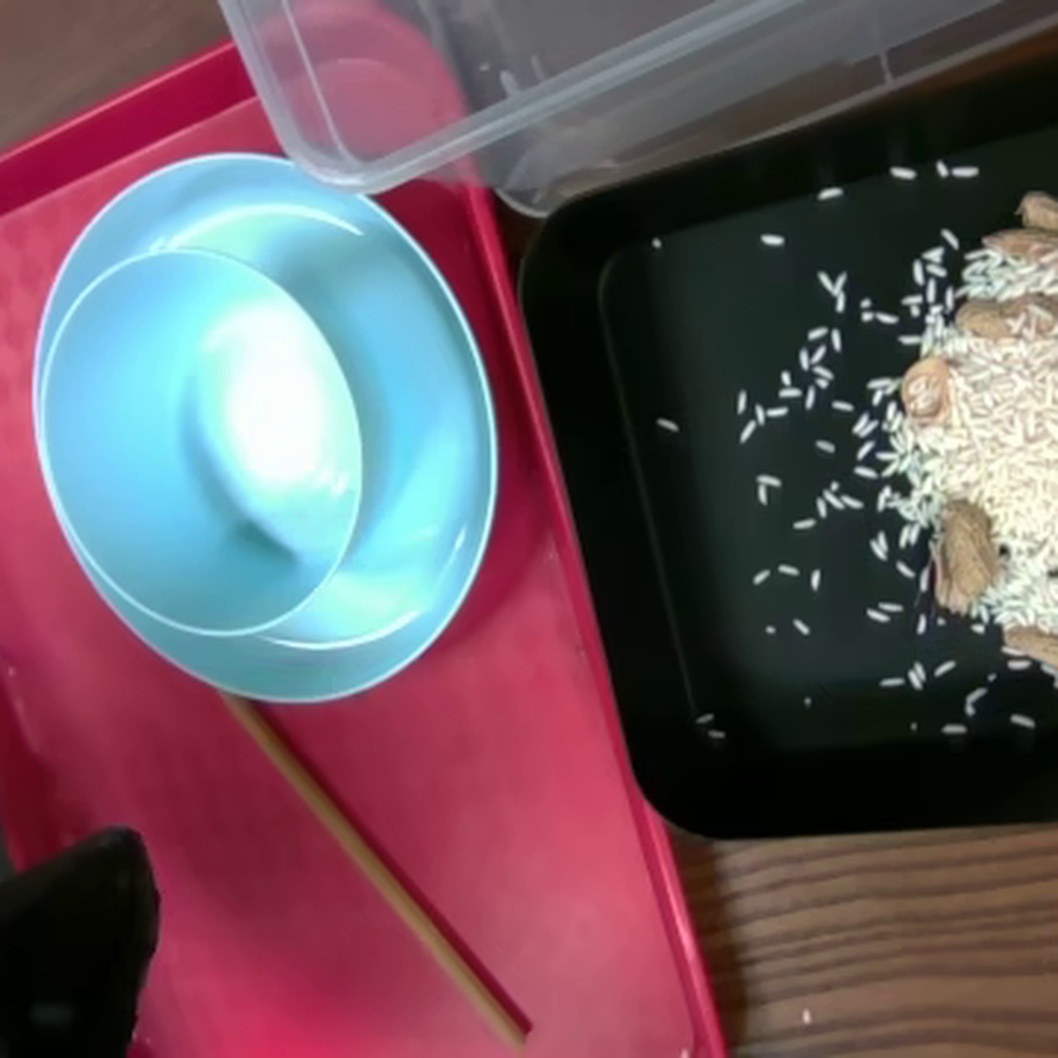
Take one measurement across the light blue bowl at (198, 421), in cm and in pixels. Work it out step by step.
Actual size ≈ 12.2 cm
Opposite edges: (198, 251), (198, 633)
Size in pixels = 633 - 251 = 382 px
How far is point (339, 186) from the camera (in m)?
0.202
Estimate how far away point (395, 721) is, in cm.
35.1
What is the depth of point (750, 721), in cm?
31.0
